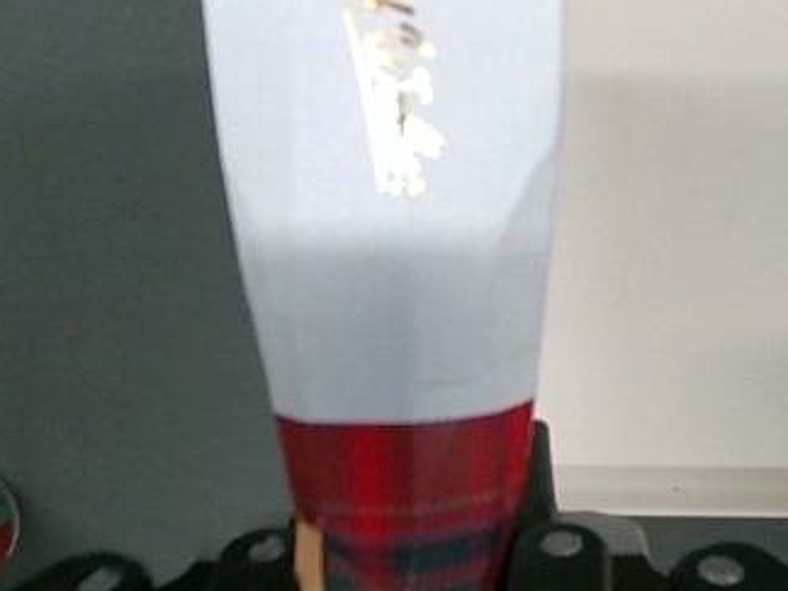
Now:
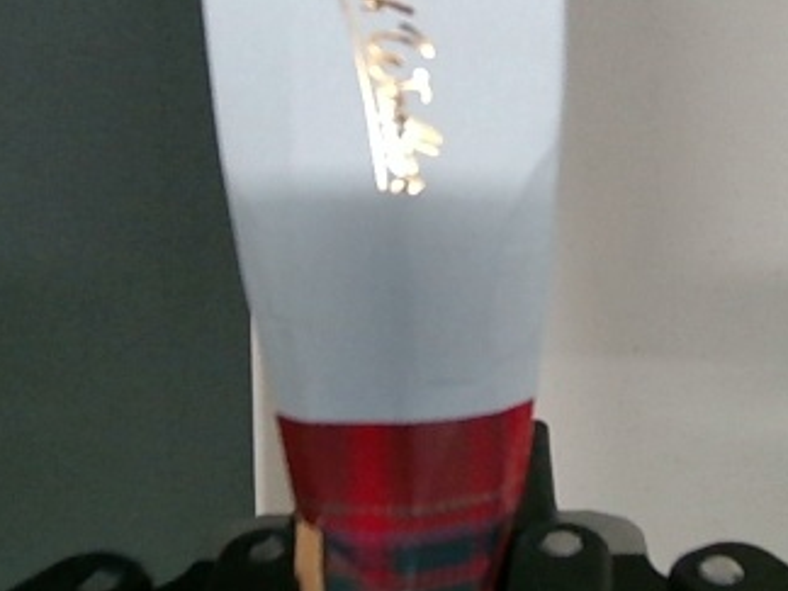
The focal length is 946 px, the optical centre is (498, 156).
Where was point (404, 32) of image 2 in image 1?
moved
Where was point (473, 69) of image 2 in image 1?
moved
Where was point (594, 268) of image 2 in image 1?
[582, 251]
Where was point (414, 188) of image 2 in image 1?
moved
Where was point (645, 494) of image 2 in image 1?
[616, 402]
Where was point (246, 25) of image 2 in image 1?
moved
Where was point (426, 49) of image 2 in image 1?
moved
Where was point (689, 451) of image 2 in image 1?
[645, 372]
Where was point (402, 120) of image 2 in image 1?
moved
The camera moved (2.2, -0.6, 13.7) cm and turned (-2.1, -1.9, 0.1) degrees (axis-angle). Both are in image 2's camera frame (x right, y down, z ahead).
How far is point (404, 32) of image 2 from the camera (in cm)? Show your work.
Same point in image 1: it moved, so can't triangulate
Estimated depth ≈ 9.6 cm
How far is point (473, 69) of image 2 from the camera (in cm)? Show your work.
Same point in image 1: it moved, so can't triangulate
Estimated depth ≈ 9.7 cm
